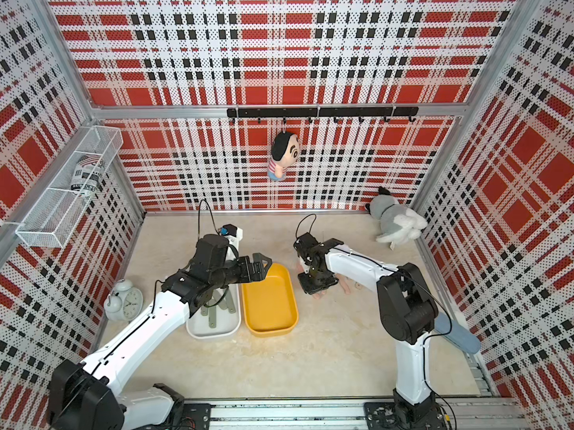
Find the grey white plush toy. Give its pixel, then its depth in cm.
(400, 224), 104.1 cm
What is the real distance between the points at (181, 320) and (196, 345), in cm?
39.2
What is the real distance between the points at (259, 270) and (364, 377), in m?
0.464
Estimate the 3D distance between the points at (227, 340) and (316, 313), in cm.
29.6
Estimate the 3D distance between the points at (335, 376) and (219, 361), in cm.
33.8
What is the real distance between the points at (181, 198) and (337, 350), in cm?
85.5
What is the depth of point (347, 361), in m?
0.852
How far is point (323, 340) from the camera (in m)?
0.891
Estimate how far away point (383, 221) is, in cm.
113.2
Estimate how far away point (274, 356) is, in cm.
85.6
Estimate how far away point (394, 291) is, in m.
0.534
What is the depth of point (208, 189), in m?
1.203
